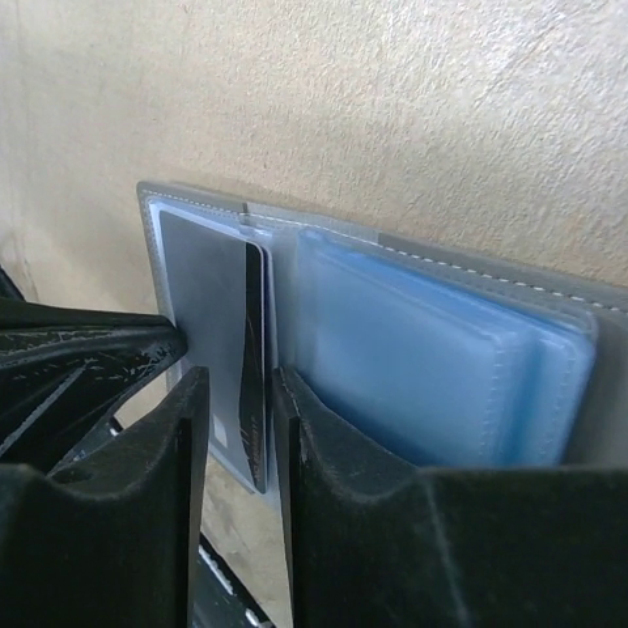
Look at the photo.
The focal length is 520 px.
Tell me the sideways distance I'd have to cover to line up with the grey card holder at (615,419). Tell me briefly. About 6.3 centimetres right.
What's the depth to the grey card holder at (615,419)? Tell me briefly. The camera is 8.5 centimetres from the grey card holder at (615,419).
